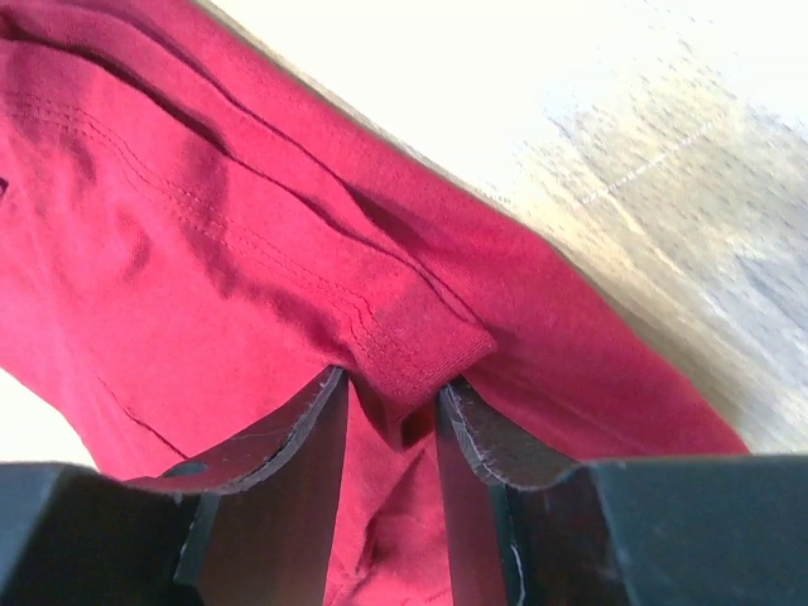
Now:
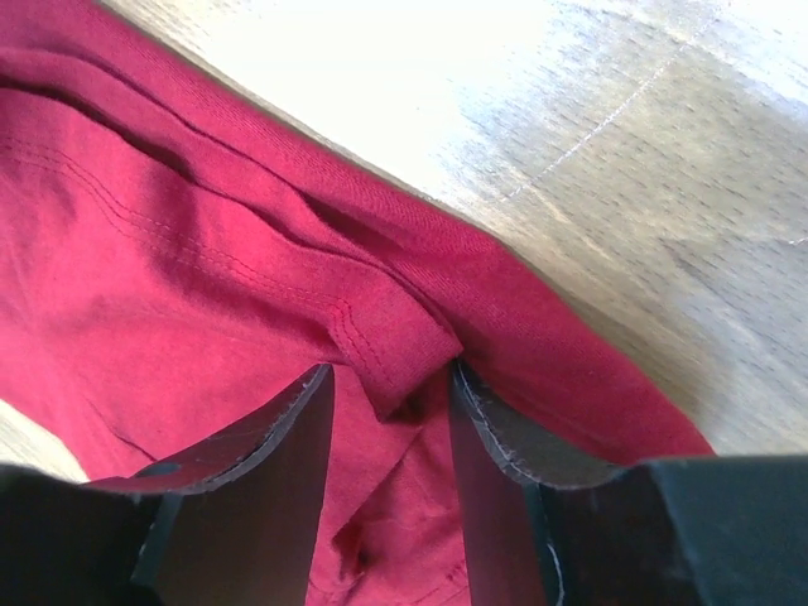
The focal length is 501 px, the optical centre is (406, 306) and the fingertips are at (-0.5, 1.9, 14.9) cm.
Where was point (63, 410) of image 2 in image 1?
[71, 386]
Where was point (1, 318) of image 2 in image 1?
[16, 288]
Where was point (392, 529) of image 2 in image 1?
[407, 526]
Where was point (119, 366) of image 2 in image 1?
[135, 344]
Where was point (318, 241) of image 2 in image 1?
[359, 234]
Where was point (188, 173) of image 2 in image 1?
[224, 147]
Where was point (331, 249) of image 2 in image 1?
[371, 243]
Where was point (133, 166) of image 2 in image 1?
[166, 133]
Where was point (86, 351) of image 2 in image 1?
[101, 326]
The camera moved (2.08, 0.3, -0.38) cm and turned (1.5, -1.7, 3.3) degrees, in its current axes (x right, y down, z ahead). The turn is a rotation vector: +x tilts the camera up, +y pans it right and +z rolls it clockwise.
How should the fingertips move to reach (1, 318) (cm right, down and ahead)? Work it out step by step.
Match in image 1: (16, 288)
Lens distortion: small
With the camera's turn undone = (16, 288) rotated by (-1.5, 1.7, -3.3) degrees = (39, 323)
Parallax in x = 39 − 1 = 38 px
Pixels from centre = 39 − 406 = -367 px
Depth = (focal length × move right − pixels from centre × move ahead) ÷ parallax = (501 × 2.08 − (-367) × (-0.38)) ÷ 38 = (1042.08 − 139.46) ÷ 38 = 902.62 ÷ 38 = 23.8 cm
Right of the camera ≈ -19.5 cm
Down from the camera ≈ 0.6 cm
Offset = (right, down, depth) − fingertips = (-19.5, 0.6, 23.8) − (-0.5, 1.9, 14.9) = (-19.0, -1.3, 8.9) cm
Between the fingers? no
